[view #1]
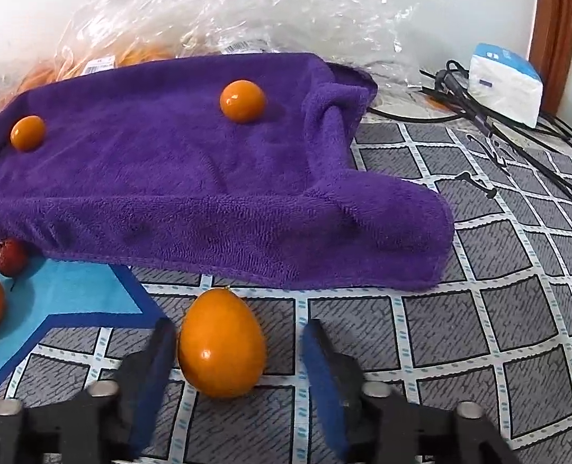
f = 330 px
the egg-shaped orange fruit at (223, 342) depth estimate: 97 mm
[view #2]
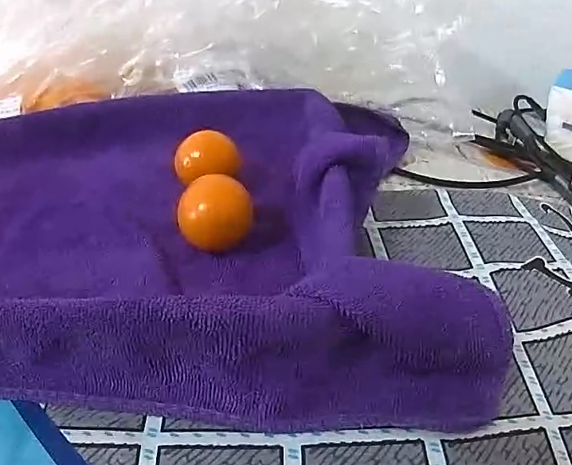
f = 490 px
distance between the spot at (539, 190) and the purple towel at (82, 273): 258 mm
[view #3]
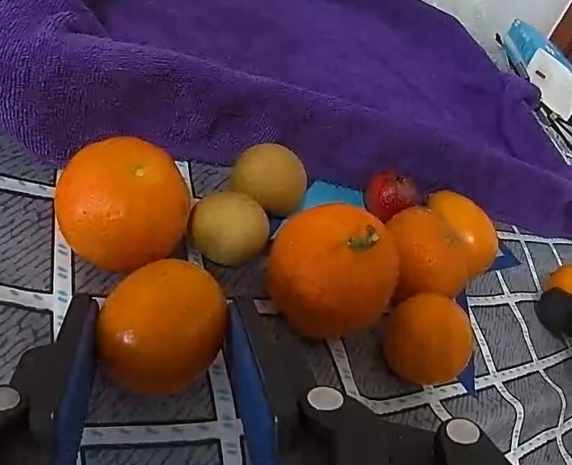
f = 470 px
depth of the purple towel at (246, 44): 234 mm
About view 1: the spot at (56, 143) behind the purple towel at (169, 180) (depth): 43 mm
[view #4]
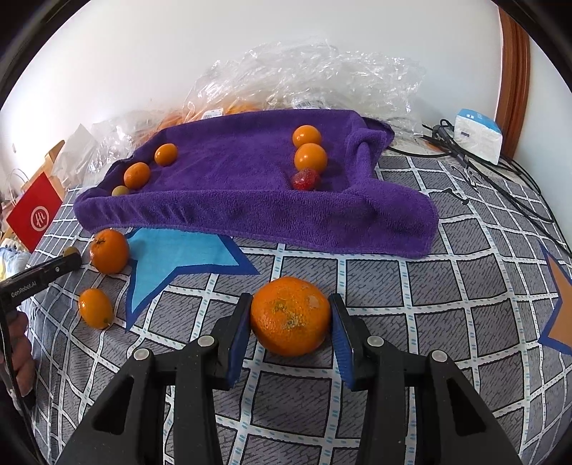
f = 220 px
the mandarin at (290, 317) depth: 95 mm
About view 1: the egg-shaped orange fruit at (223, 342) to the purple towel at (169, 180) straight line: 119 mm
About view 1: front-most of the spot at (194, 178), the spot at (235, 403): the spot at (235, 403)
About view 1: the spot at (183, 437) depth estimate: 94 mm
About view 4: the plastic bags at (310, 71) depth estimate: 298 mm
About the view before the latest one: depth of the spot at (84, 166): 115 mm
